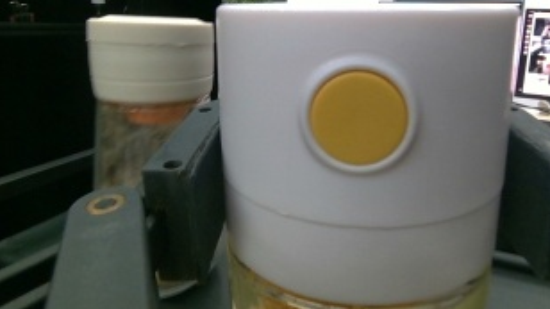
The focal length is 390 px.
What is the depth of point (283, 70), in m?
0.06
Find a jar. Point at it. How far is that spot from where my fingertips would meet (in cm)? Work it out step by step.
Where the fingertips would meet: at (350, 129), depth ≈ 11.2 cm
Jar: at (366, 161), depth ≈ 6.0 cm
Ahead = object depth − fingertip depth = 6.0 − 11.2 = -5.2 cm
Right of the fingertips ≈ -0.2 cm
Down from the fingertips ≈ 0.1 cm
Straight-line distance = √(ahead² + right² + down²) = √((-5.2)² + (-0.2)² + 0.1²) = 5.2 cm
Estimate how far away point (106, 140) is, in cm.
17.8
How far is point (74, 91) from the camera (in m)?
1.32
